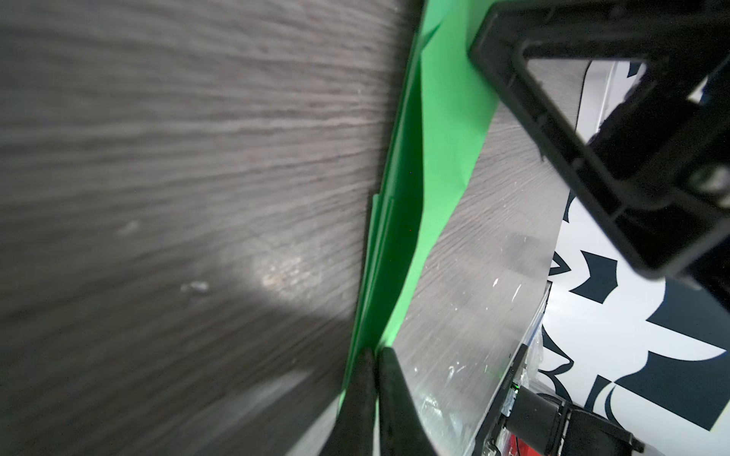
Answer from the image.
The point at 378,259 or the point at 635,426, which one's closer? Answer: The point at 378,259.
How far away does the point at 411,311 sit from the point where this was shot? Answer: Approx. 0.117 m.
So which is further, the point at 208,127 or the point at 576,307? Answer: The point at 576,307.
please estimate depth for the point at 663,352 Answer: Approx. 0.501 m.
From this vantage point, how far off is the point at 640,245? Answer: Approx. 0.067 m.
I'd like to know the distance between the point at 208,127 and the point at 576,307. Answer: Approx. 0.757 m.
Q: distance between the point at 411,311 and the point at 663,352? Answer: Approx. 0.706 m.
